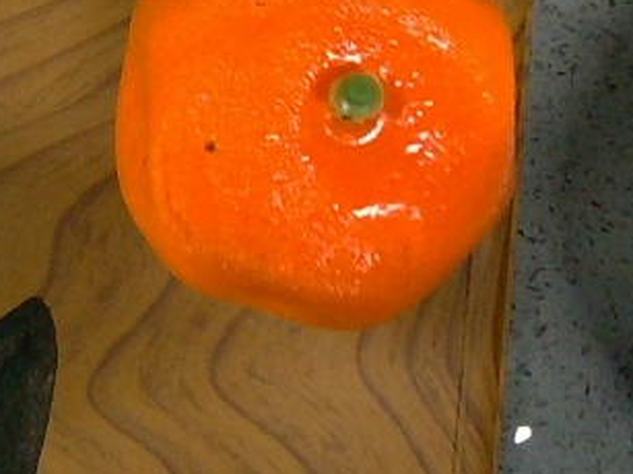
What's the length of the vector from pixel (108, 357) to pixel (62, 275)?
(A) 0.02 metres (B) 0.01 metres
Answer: (A) 0.02 metres
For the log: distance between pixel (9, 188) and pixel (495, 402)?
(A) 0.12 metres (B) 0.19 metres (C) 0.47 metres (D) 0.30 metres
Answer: (A) 0.12 metres
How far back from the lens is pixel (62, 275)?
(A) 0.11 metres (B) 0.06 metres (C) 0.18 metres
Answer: (C) 0.18 metres
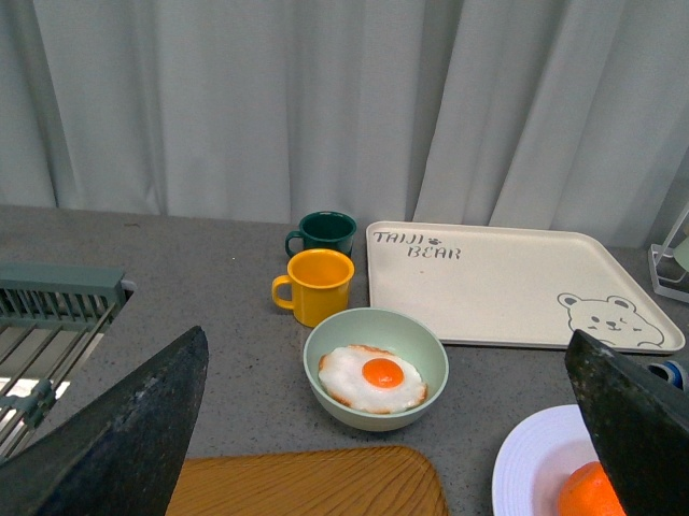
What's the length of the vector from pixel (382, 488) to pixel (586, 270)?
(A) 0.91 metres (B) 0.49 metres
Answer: (B) 0.49 metres
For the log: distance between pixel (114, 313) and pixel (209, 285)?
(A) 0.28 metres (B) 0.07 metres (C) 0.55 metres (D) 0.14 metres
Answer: (D) 0.14 metres
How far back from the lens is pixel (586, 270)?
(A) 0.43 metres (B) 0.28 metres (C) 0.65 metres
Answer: (C) 0.65 metres
